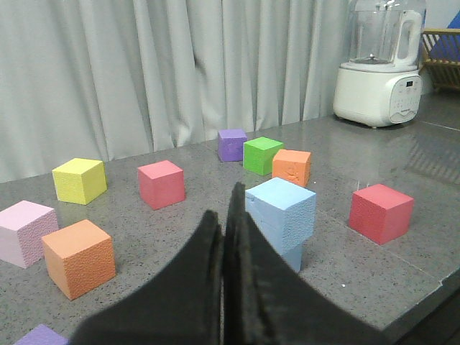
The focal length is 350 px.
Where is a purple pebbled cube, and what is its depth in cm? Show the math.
Location: (231, 139)
Edge pixels: (232, 129), (232, 160)
Apparent size = 160 - 129 = 31 px
Real size ≈ 7.3 cm
Depth = focal length * real size / apparent size = 350 * 7.3 / 31 = 82.4 cm
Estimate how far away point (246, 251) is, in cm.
8.9
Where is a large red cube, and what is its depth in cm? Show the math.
Location: (381, 211)
Edge pixels: (374, 240), (386, 186)
Apparent size = sqrt((386 - 374)^2 + (240 - 186)^2) = 55 px
Real size ≈ 8.6 cm
Depth = focal length * real size / apparent size = 350 * 8.6 / 55 = 54.7 cm
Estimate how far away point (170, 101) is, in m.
0.853
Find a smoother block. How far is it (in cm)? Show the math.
Location: (79, 249)
Edge pixels: (48, 272), (112, 245)
Apparent size = sqrt((112 - 48)^2 + (272 - 245)^2) = 69 px
Real size ≈ 8.4 cm
Depth = focal length * real size / apparent size = 350 * 8.4 / 69 = 42.6 cm
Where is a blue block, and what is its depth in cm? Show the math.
Location: (280, 206)
Edge pixels: (266, 182), (306, 238)
Apparent size = sqrt((306 - 266)^2 + (238 - 182)^2) = 69 px
Real size ≈ 8.2 cm
Depth = focal length * real size / apparent size = 350 * 8.2 / 69 = 41.6 cm
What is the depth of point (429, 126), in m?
1.067
